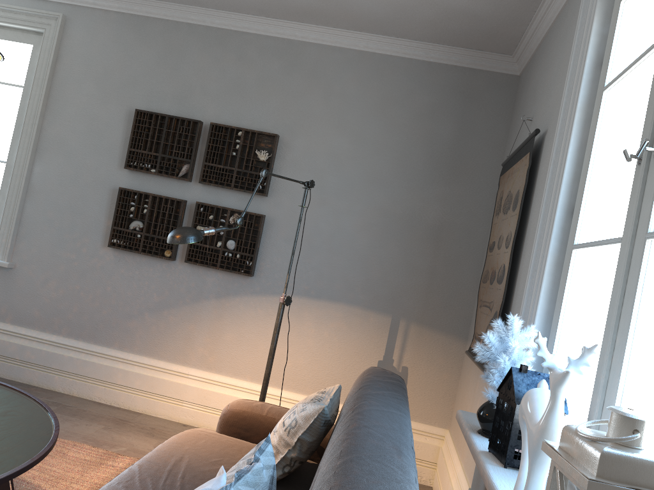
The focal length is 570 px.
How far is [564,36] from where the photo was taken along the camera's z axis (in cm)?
255

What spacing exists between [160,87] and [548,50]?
250 centimetres

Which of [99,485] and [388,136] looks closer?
[99,485]

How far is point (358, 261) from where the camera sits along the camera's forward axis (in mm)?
3680

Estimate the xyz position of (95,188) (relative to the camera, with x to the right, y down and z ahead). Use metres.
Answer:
(-1.60, -0.37, 3.92)

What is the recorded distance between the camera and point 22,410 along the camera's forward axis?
2.04m

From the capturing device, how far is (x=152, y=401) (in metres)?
3.74

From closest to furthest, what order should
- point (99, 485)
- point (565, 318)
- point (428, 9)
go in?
point (565, 318) < point (99, 485) < point (428, 9)

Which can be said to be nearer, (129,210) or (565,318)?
(565,318)

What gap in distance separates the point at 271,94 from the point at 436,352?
202 centimetres

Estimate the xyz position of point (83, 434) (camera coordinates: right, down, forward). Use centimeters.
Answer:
(-137, 109, 318)

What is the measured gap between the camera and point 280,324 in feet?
9.57

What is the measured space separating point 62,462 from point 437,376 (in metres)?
2.16

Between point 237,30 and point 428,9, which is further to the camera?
point 237,30

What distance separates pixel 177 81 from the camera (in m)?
3.90

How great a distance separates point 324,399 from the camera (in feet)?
7.08

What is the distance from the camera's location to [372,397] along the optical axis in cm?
188

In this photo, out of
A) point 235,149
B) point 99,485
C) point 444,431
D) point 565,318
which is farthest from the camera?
point 235,149

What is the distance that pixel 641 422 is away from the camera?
94 centimetres

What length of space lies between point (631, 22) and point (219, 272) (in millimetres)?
2749

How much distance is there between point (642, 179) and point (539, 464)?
0.76 m

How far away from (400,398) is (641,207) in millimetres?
1019

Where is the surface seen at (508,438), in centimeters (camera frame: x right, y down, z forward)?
(51, 55, 158)
